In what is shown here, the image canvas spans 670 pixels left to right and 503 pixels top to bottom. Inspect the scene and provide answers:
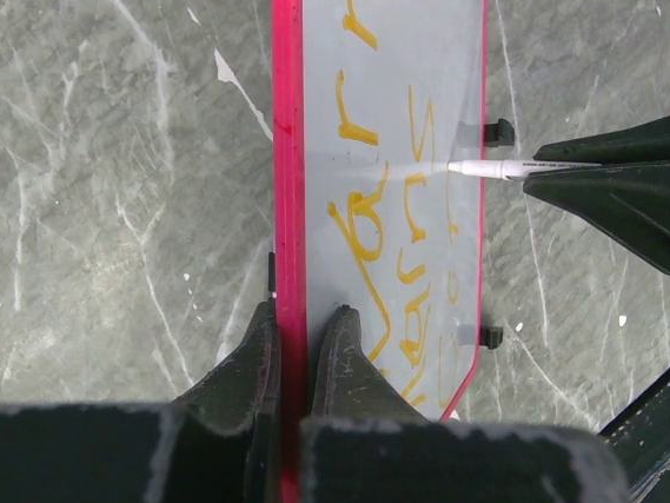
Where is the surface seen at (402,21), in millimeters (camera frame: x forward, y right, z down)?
(186, 24, -84)

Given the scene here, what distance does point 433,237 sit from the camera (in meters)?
0.24

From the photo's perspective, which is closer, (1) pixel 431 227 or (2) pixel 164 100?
(1) pixel 431 227

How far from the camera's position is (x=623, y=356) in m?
0.45

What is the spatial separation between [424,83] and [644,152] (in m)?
0.10

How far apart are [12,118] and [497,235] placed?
34.1 cm

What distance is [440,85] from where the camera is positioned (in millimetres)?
239

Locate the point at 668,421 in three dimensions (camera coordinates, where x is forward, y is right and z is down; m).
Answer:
(0.466, 0.309, 0.158)

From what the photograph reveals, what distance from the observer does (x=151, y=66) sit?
0.32 m

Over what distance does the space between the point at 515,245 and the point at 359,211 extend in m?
0.29

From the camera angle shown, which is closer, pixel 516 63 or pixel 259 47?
pixel 259 47

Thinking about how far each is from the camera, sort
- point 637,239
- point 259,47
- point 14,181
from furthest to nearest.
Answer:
point 259,47
point 14,181
point 637,239

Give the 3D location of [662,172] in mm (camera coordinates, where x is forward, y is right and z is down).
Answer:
(197, 127, -31)

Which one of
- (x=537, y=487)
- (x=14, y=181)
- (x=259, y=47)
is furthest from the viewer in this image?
(x=259, y=47)

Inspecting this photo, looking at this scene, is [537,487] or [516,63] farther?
[516,63]

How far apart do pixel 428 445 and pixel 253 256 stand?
319mm

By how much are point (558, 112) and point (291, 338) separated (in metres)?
0.37

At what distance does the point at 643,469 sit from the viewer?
1.516ft

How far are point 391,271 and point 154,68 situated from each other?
0.23m

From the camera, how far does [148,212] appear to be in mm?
325

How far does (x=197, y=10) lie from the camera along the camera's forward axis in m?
0.32

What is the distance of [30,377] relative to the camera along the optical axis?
313 millimetres

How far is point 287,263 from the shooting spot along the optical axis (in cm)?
11.7
